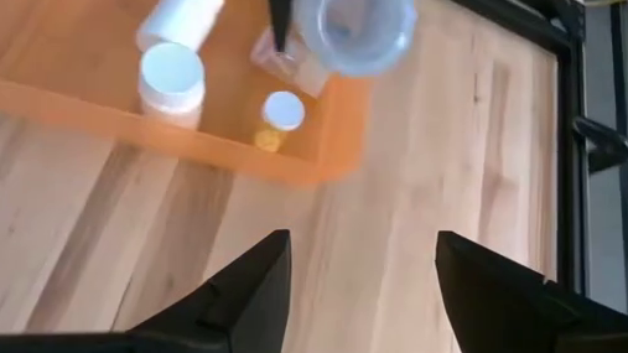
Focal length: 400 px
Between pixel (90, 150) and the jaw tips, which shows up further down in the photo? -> the jaw tips
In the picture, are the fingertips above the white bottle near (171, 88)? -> no
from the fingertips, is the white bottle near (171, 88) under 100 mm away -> no
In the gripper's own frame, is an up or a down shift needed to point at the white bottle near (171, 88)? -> up
